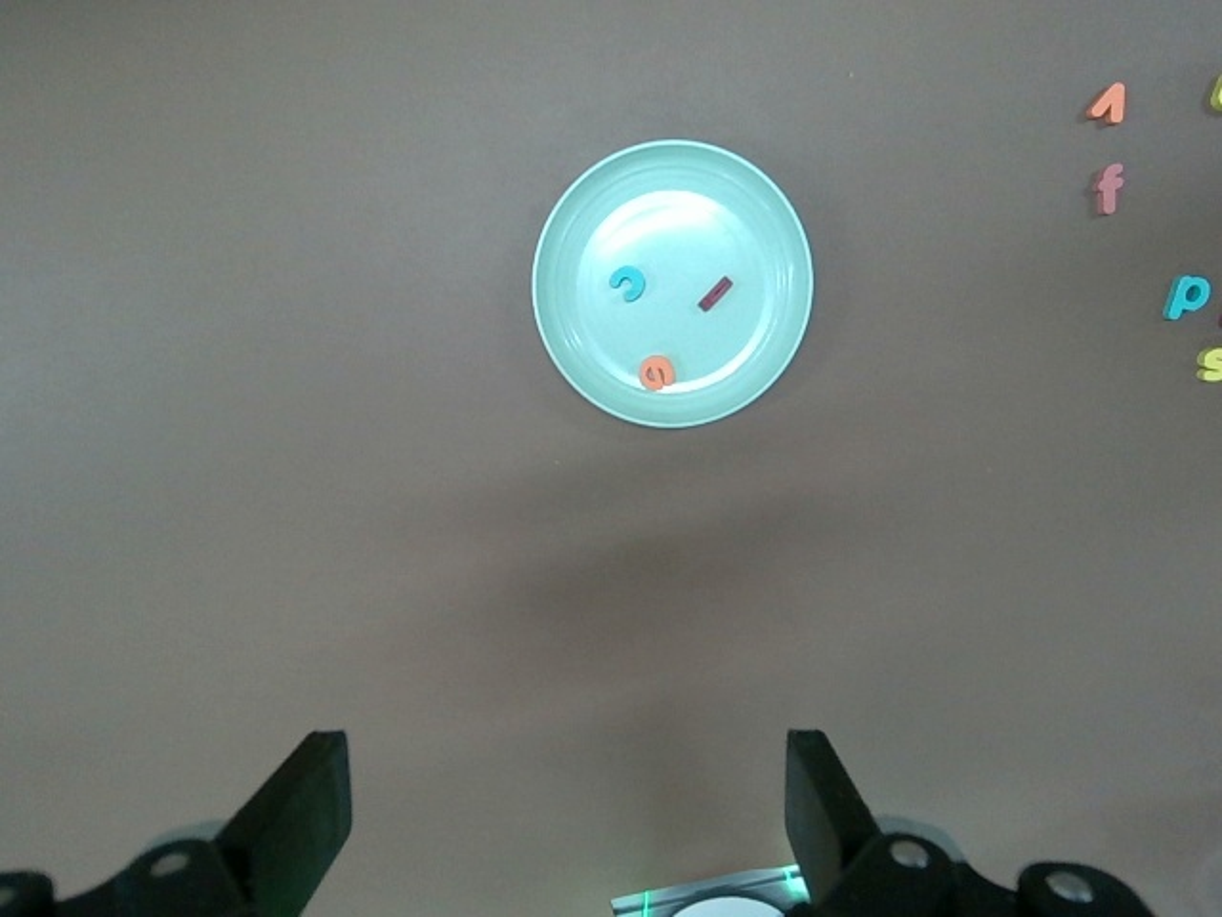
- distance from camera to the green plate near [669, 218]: 20.8 in
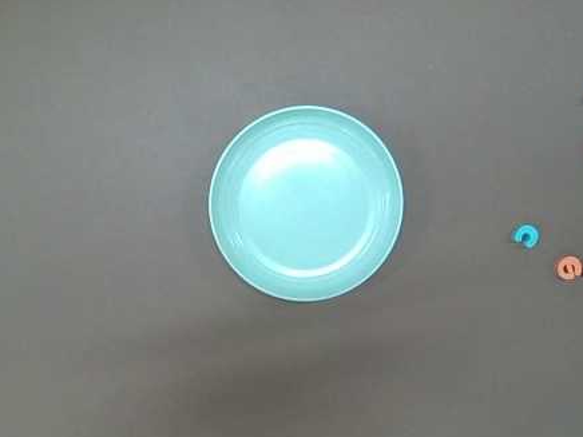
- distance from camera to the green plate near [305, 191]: 21.3 in
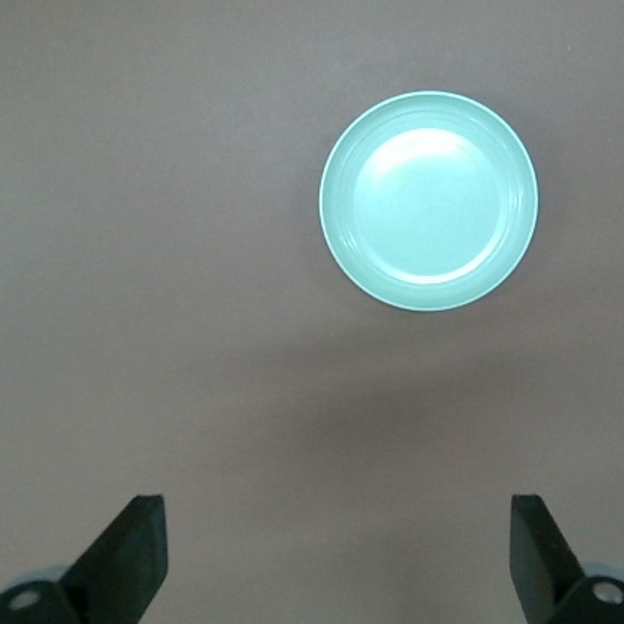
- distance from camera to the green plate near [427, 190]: 21.4 in
